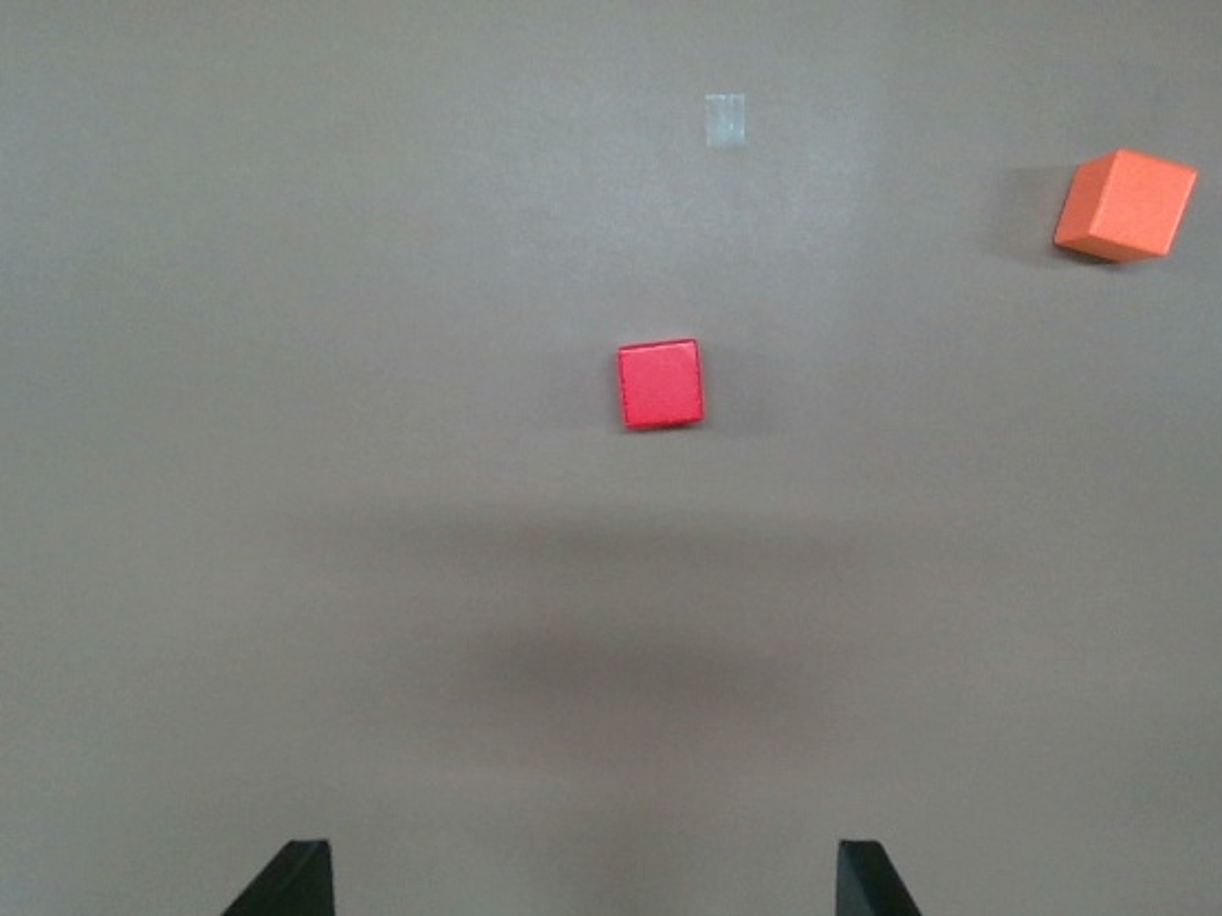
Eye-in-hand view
The physical width of the red block located at (661, 375) comes out to 4.9 centimetres.
The distance from the camera to the red block located at (661, 375) is 52.4 centimetres.
